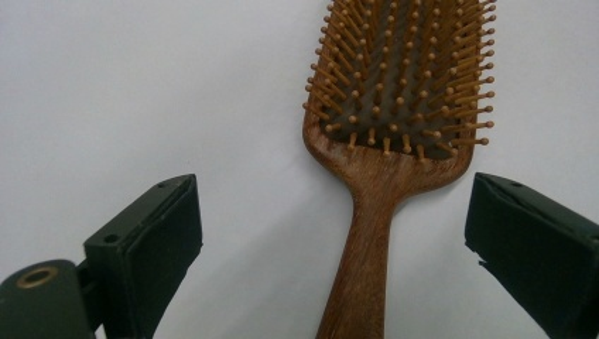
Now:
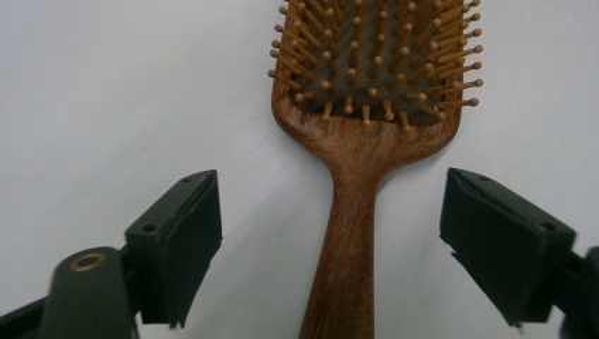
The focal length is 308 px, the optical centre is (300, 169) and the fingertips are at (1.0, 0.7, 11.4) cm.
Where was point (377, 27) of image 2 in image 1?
[401, 72]
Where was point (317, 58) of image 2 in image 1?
[345, 94]
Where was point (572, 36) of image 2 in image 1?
[582, 85]
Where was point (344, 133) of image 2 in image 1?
[365, 161]
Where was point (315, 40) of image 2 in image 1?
[345, 78]
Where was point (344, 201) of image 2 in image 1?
[362, 221]
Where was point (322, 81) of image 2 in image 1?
[349, 115]
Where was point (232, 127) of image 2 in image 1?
[265, 149]
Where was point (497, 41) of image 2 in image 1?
[509, 88]
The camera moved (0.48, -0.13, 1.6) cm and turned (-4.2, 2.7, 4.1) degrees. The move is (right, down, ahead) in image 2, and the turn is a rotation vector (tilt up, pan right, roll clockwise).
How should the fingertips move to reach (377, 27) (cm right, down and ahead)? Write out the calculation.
In image 1: (401, 72)
Lens distortion: small
Corrected for the turn = (401, 72) rotated by (4.2, -2.7, -4.1) degrees = (380, 41)
Disparity in y = 41 - 27 = 14 px
Pixels from centre = 41 - 169 = -128 px
Depth = (focal length * move down - pixels from centre * move ahead) / disparity = (308 * (-0.13) - (-128) * 1.6) / 14 = (-40.04 - (-204.8)) / 14 = 164.76 / 14 = 11.8 cm
Right of the camera = (x - centre x) * depth / focal length = (377 - 300) * 11.8 / 308 = 3.0 cm
Down from the camera = (y - centre y) * depth / focal length = (27 - 169) * 11.8 / 308 = -5.4 cm
From the fingertips = (right, down, depth) - fingertips = (3.0, -5.4, 11.8) - (1.0, 0.7, 11.4) = (2.0, -6.1, 0.4) cm
Between the fingers? no
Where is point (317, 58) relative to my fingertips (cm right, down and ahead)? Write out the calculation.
In image 1: (345, 94)
Lens distortion: small
Corrected for the turn = (345, 94) rotated by (4.2, -2.7, -4.1) degrees = (325, 68)
Disparity in y = 68 - 58 = 10 px
Pixels from centre = 68 - 169 = -101 px
Depth = (focal length * move down - pixels from centre * move ahead) / disparity = (308 * (-0.13) - (-101) * 1.6) / 10 = (-40.04 - (-161.6)) / 10 = 121.56 / 10 = 12.2 cm
Right of the camera = (x - centre x) * depth / focal length = (317 - 300) * 12.2 / 308 = 0.7 cm
Down from the camera = (y - centre y) * depth / focal length = (58 - 169) * 12.2 / 308 = -4.4 cm
From the fingertips = (right, down, depth) - fingertips = (0.7, -4.4, 12.2) - (1.0, 0.7, 11.4) = (-0.3, -5.1, 0.8) cm
Between the fingers? no
